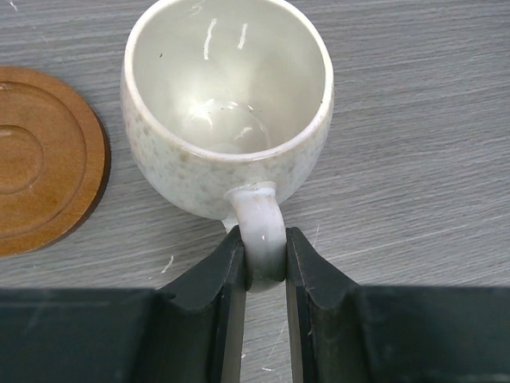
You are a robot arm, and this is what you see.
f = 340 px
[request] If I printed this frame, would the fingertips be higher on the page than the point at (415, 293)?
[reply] yes
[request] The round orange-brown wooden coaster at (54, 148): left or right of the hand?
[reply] left
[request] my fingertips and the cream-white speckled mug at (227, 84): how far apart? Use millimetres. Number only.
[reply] 82
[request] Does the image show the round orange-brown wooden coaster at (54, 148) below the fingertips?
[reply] no
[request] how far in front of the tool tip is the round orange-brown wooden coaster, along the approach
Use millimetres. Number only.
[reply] 63
